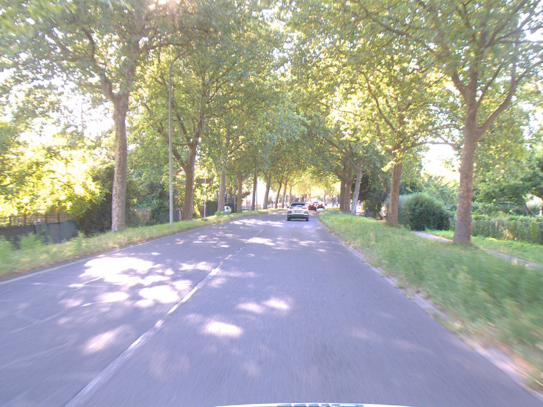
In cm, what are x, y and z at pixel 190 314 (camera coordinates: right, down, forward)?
(-109, 143, 743)

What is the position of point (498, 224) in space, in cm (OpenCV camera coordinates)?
(1681, 149, 4001)

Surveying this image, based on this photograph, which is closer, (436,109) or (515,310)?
(515,310)

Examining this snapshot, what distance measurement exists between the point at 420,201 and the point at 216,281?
1612 inches

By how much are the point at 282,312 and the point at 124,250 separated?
1030cm

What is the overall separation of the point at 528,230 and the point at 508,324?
3206 cm

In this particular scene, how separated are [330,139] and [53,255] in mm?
51108

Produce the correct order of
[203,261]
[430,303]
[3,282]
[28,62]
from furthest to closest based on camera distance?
1. [28,62]
2. [203,261]
3. [3,282]
4. [430,303]

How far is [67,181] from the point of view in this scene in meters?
32.3

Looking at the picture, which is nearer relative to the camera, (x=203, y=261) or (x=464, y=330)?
(x=464, y=330)

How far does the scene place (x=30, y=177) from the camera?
2825 centimetres

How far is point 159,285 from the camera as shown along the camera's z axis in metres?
9.80

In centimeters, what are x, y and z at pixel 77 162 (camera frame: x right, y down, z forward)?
(-1123, -226, 3219)

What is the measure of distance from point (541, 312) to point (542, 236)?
30053mm

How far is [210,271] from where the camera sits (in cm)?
1185

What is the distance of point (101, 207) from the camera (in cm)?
3741

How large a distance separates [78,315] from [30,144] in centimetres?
2284

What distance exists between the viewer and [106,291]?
928 cm

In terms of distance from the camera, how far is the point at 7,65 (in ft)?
67.3

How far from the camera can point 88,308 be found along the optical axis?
25.8 ft

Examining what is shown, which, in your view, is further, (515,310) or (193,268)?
(193,268)

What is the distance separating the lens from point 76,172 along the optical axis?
3228cm

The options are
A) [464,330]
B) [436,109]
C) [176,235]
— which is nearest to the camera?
[464,330]
